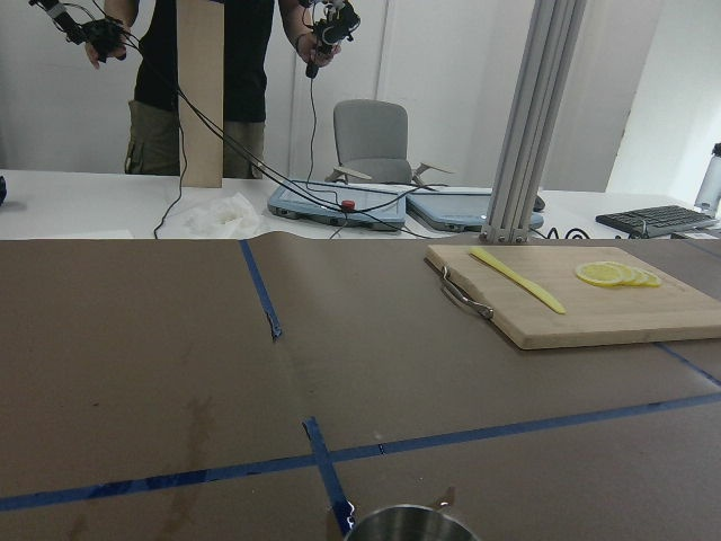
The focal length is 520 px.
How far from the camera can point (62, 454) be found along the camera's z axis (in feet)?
1.071

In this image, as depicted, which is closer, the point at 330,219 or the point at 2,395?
the point at 2,395

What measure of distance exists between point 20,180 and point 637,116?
242.6 cm

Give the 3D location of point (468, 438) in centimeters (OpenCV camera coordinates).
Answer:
(7.9, 12.2, 38.8)

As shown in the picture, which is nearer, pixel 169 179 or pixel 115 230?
pixel 115 230

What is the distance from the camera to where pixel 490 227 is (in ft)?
2.569

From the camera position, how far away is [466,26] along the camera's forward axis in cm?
264.2

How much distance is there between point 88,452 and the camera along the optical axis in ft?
1.085

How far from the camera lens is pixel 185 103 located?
3.776 ft

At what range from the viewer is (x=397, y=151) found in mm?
2420

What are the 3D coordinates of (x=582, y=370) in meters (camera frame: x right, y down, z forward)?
(0.212, 0.092, 0.499)

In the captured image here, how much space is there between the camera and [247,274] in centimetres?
59.7

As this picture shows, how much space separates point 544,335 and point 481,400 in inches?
4.88

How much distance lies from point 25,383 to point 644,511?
1.448 ft

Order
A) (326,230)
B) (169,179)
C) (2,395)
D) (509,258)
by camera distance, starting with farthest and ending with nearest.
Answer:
(169,179) → (326,230) → (509,258) → (2,395)

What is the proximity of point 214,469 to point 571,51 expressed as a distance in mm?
673

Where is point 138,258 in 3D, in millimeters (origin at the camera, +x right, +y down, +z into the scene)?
(-255, -17, 598)

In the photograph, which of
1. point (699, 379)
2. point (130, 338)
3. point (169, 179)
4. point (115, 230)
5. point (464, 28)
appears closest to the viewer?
point (130, 338)

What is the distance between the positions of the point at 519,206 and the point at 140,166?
1.190m

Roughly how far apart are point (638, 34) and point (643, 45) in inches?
2.50

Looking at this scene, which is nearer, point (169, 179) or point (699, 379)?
point (699, 379)

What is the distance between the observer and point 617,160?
8.073 feet

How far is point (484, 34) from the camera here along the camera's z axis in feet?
8.836
